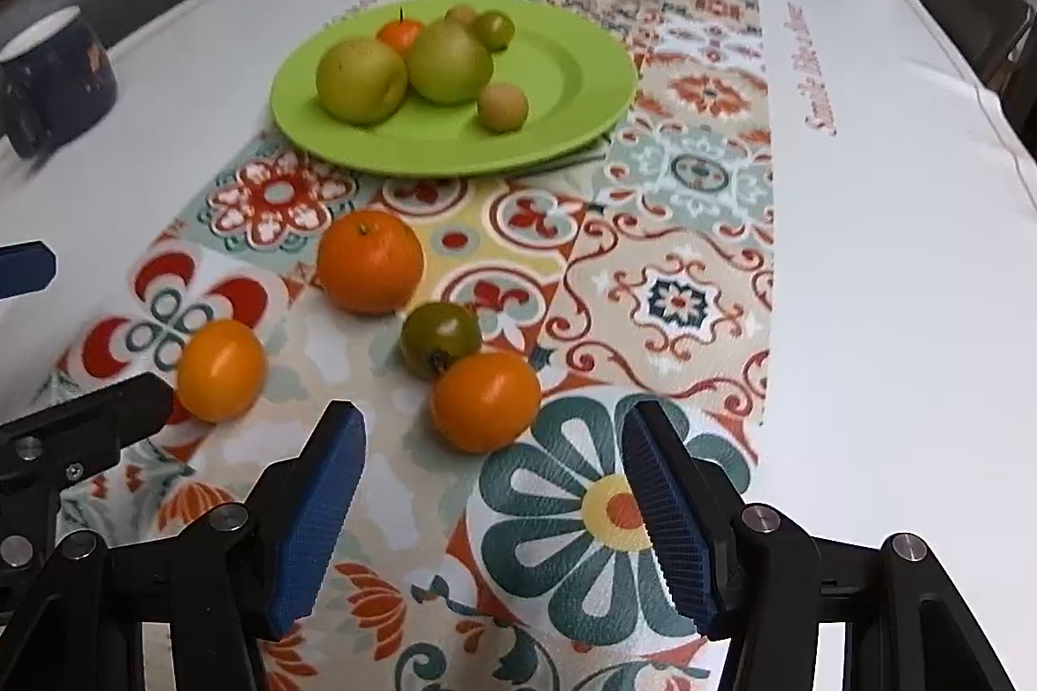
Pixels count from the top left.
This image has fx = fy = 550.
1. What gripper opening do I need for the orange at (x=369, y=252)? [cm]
4.1 centimetres
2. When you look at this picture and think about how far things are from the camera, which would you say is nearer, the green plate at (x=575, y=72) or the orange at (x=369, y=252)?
the orange
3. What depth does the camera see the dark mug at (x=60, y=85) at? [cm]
28.8 centimetres
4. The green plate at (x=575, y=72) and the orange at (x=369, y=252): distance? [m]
0.196 metres
